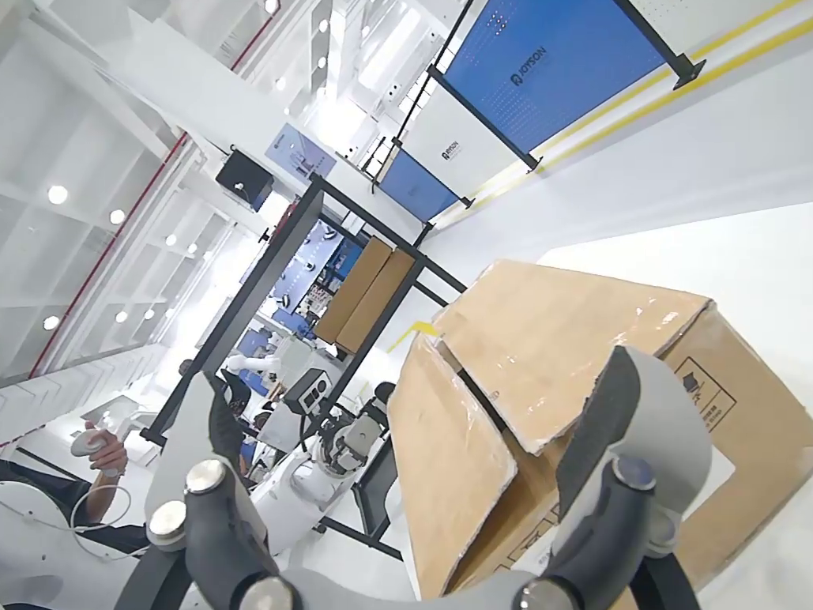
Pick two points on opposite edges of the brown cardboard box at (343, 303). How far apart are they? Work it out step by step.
True size ~ 28.8 cm
Opposite edges: (321, 339), (382, 242)
Size in pixels = sqrt((382 - 321)**2 + (339 - 242)**2) = 115 px
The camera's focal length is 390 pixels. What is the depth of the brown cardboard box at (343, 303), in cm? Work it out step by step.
Distance = focal length * true size / size in pixels = 390 * 28.8 / 115 = 97.7 cm
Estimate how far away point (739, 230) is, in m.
0.399
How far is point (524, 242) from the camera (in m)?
2.457
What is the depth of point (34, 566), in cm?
39.0
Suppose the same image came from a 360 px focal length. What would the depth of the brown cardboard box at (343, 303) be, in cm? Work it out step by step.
Distance = focal length * true size / size in pixels = 360 * 28.8 / 115 = 90.2 cm
